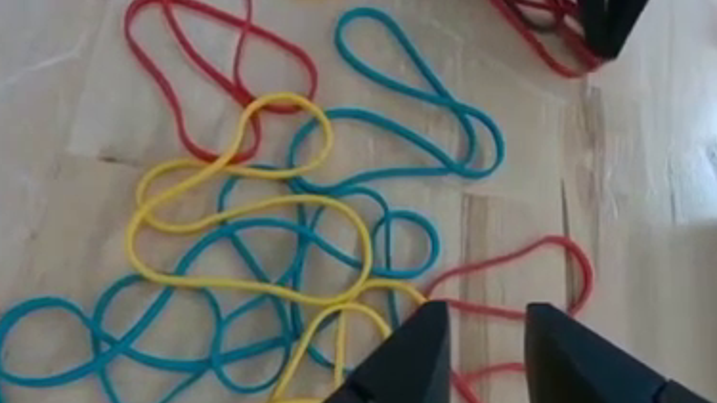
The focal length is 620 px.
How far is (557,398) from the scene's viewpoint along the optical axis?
0.08 meters

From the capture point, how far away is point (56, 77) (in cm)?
21.1

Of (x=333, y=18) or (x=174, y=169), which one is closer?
(x=174, y=169)

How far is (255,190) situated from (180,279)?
39 millimetres

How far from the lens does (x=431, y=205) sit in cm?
22.6

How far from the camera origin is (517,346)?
21.3cm

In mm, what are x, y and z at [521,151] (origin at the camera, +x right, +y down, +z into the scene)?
(65, -20, 246)

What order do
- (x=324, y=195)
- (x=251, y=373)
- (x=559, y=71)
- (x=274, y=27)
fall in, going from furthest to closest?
(x=559, y=71) → (x=274, y=27) → (x=324, y=195) → (x=251, y=373)

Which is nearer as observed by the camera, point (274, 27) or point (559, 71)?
point (274, 27)

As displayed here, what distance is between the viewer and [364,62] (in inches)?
9.55

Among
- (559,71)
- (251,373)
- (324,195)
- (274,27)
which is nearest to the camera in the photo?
(251,373)

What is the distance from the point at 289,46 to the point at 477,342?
4.96 inches

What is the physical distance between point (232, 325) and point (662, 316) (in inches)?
6.42

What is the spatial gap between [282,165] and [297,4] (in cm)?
6.8

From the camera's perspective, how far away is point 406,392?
70 mm

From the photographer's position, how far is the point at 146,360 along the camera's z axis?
183 millimetres

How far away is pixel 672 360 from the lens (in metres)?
0.23

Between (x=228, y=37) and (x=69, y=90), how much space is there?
0.179 feet

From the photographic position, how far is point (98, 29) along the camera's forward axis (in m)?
0.22

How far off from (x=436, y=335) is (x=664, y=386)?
31 millimetres

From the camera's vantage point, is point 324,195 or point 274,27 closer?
point 324,195

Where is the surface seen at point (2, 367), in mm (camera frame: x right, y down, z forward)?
(-93, 44, 176)

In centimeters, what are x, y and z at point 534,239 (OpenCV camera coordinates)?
(6.7, 1.4, 23.1)
